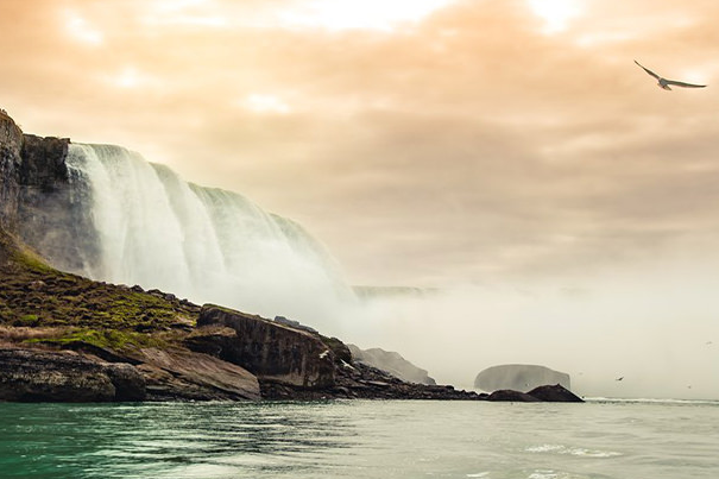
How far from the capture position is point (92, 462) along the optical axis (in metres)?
22.6

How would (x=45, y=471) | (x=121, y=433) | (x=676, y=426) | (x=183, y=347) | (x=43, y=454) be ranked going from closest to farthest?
(x=45, y=471) → (x=43, y=454) → (x=121, y=433) → (x=676, y=426) → (x=183, y=347)

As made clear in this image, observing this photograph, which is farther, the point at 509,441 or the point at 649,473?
the point at 509,441

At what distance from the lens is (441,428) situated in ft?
151

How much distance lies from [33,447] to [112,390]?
3836cm

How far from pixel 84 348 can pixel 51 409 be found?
18791 millimetres

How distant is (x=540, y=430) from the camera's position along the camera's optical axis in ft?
150

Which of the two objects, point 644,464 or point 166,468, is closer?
point 166,468

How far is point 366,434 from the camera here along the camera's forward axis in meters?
38.5

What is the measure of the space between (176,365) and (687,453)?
53.7 m

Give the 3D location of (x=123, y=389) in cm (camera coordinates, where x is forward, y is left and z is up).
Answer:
(6435, 2122, -1344)

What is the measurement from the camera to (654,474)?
75.7 ft

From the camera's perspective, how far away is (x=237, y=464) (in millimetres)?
23398

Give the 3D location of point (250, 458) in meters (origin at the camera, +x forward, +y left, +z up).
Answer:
(25.24, 3.86, -7.72)

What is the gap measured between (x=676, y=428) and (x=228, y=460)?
41.1 meters

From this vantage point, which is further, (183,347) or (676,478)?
(183,347)

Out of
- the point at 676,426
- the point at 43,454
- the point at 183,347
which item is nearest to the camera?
the point at 43,454

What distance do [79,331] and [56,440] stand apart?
4888 centimetres

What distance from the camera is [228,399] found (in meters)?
73.6

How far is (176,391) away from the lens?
6918 cm

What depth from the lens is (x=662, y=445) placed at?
35847 mm

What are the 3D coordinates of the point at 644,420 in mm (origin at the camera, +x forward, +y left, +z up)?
(67686, -27136, -17191)

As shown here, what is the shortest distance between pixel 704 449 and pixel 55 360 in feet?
166
